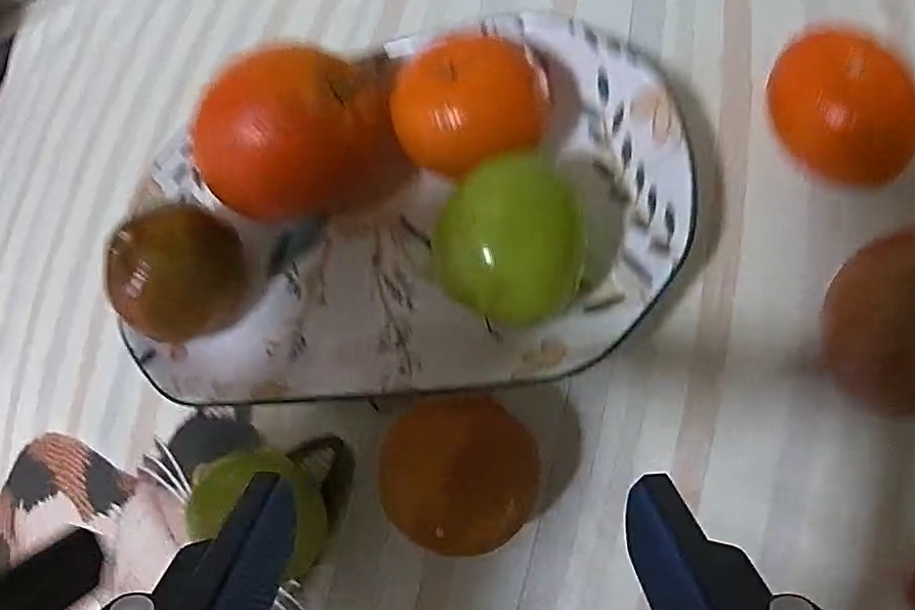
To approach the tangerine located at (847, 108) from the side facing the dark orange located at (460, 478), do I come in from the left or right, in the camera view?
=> left
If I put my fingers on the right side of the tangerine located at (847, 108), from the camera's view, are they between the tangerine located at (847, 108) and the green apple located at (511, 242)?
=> no
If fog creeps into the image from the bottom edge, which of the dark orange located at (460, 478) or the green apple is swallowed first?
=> the dark orange
